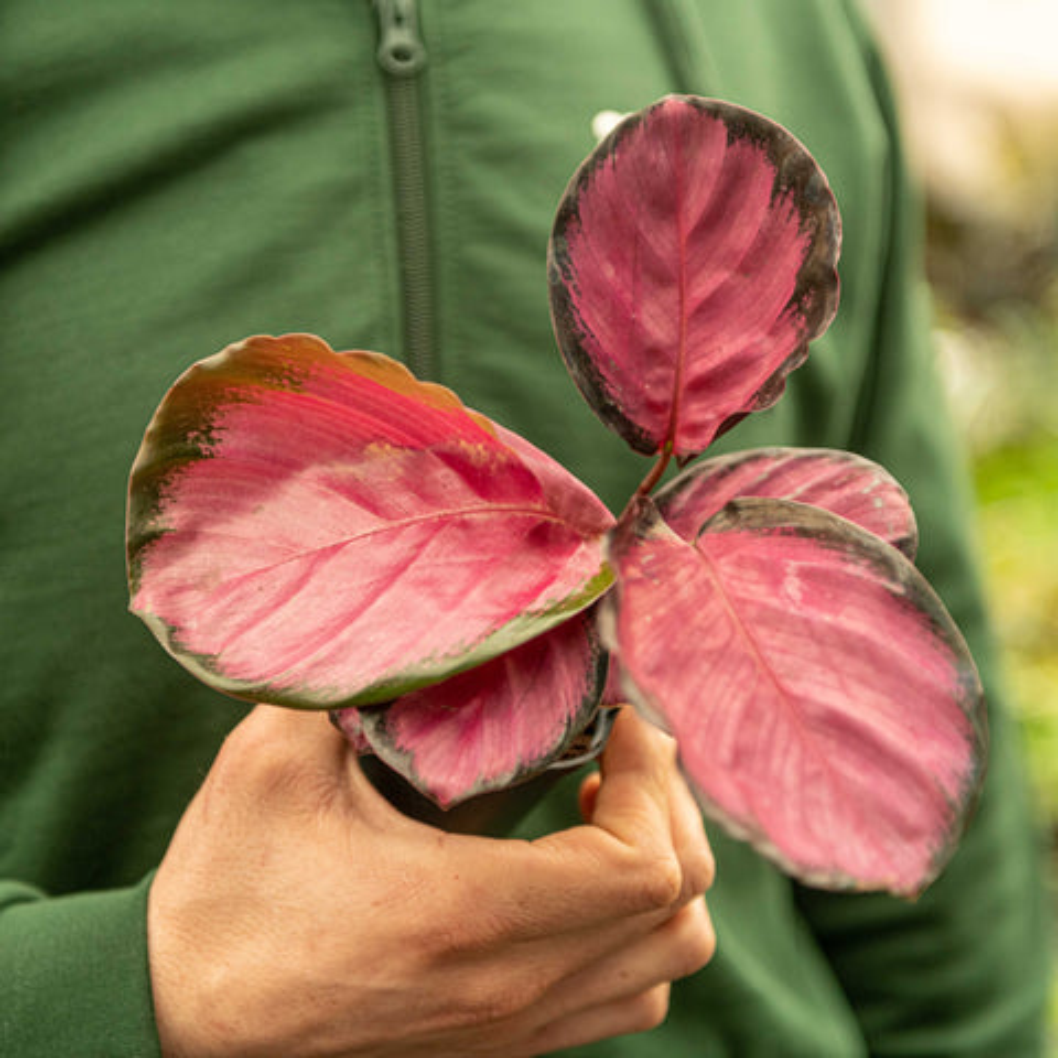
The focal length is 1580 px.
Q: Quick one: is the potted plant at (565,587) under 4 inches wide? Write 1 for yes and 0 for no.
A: 0
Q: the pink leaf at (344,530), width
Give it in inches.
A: About 2.5 inches.
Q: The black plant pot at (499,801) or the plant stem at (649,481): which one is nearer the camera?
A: The plant stem.
